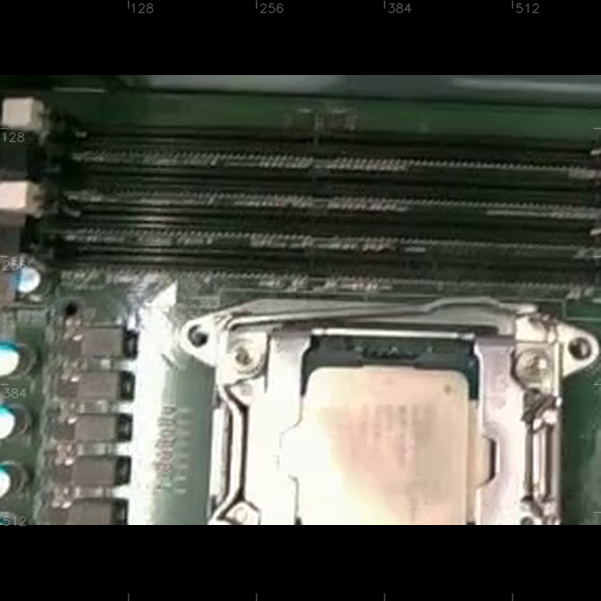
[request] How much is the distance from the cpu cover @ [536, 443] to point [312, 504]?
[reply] 0.05 m
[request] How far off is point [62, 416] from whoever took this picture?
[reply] 0.21 m
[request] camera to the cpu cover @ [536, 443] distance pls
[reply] 0.19 m
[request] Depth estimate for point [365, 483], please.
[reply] 0.19 m
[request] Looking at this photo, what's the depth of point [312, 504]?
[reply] 0.19 m
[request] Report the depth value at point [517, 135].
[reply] 0.21 m
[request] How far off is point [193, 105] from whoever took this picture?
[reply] 0.22 m
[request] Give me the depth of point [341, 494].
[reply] 0.19 m
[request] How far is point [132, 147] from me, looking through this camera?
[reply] 0.22 m
